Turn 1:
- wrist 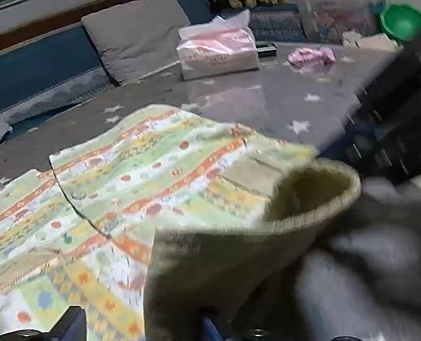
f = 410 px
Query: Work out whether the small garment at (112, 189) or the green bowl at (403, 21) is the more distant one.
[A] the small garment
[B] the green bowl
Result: [B]
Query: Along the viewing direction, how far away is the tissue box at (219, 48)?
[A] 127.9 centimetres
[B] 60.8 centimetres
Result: [B]
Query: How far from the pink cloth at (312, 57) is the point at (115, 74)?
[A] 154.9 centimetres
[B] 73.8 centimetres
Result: [A]
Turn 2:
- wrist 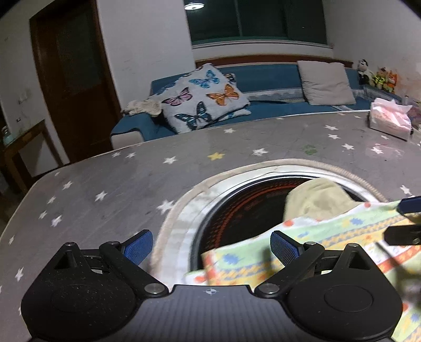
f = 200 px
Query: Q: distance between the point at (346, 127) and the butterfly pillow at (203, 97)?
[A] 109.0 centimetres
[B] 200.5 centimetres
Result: [A]
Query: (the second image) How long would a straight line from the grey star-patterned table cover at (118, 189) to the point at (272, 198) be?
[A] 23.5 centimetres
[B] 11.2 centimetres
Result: [A]
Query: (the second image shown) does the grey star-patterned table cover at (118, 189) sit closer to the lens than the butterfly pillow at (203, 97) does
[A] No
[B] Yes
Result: [B]
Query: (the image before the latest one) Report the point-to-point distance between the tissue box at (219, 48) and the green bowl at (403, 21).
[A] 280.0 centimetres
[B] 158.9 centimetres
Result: [B]
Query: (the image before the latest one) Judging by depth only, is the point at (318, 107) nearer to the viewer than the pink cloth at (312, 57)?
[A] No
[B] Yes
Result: [B]
